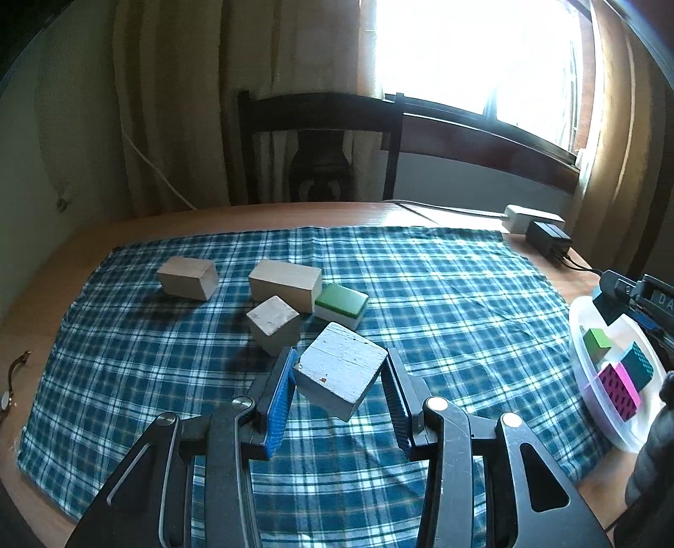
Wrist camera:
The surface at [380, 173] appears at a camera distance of 610 mm.
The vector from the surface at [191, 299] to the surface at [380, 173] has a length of 546 mm.
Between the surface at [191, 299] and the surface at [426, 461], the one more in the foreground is the surface at [426, 461].
